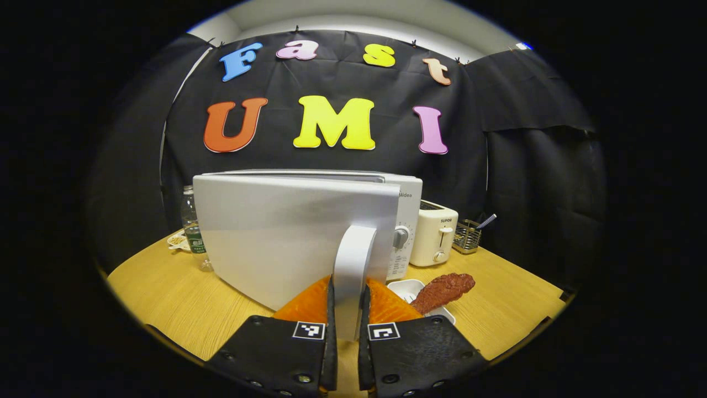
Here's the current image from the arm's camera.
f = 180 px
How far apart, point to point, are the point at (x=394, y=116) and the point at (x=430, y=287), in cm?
Estimated: 76.1 centimeters.
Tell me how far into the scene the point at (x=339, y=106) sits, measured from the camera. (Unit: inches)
It's about 26.2 inches away.
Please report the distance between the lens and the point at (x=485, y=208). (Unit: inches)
It's roughly 31.7 inches from the lens.
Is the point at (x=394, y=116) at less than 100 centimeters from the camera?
Yep.
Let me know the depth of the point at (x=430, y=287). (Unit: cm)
Depth: 23.4 centimeters.
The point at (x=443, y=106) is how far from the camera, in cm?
That's 71.3 centimeters.
